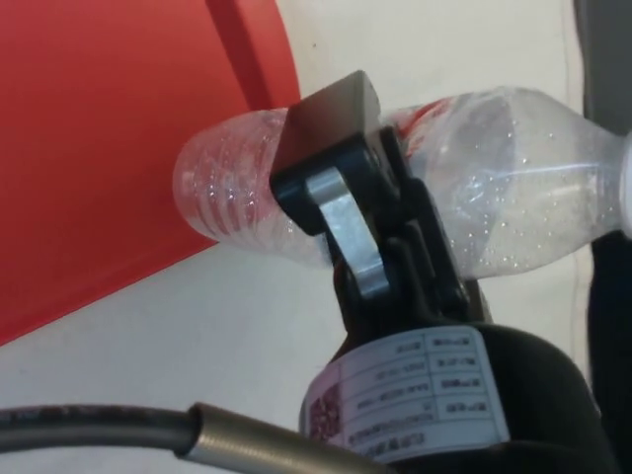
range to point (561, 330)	64.2 cm
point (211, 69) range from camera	39.3 cm
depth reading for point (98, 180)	40.2 cm
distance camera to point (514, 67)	46.8 cm
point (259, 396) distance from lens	54.8 cm
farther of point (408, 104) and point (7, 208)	point (408, 104)
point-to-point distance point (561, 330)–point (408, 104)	33.2 cm
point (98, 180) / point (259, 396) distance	25.0 cm
